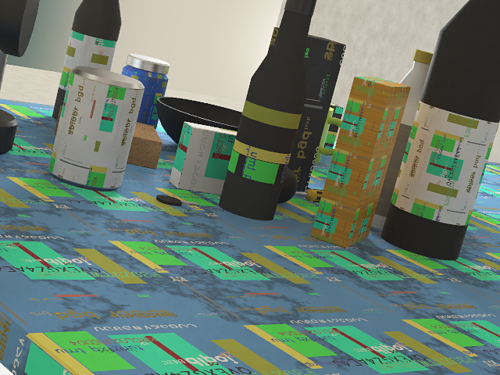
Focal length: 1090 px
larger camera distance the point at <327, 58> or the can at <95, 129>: The point at <327, 58>.
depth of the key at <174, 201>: 109.8cm.
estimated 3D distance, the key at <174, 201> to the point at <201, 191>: 9.3cm.
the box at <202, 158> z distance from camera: 117.7cm.
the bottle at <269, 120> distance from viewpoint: 110.4cm.
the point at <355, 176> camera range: 109.1cm.
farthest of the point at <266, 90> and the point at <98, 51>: The point at <98, 51>.
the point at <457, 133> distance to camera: 113.8cm.
